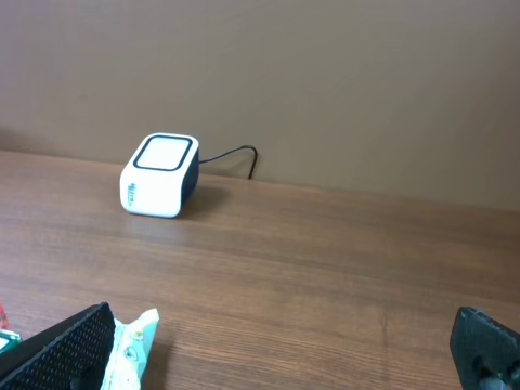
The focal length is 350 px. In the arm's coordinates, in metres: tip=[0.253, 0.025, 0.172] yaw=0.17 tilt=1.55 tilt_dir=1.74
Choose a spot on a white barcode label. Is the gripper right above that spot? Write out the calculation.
White barcode label: pixel (0, 341)
Going straight down, the gripper lands: below the picture
Gap right in the picture ≈ -0.199 m
Gap up in the picture ≈ 0.115 m
Picture right, in the arm's axes = (cos(yaw), sin(yaw)) = (cos(0.17), sin(0.17)) = (0.986, 0.169)
Picture up, in the arm's axes = (-sin(yaw), cos(yaw)) = (-0.169, 0.986)
Move = gap right * picture right + gap up * picture up = -0.199 * (0.986, 0.169) + 0.115 * (-0.169, 0.986) = (-0.216, 0.080) m
Goal = tip + move = (0.253, 0.025) + (-0.216, 0.080) = (0.037, 0.105) m
Distance to move = sqrt((-0.216)^2 + 0.080^2) = 0.230 m
Lined up (within 0.02 m)? 0.230 >= 0.02, so no
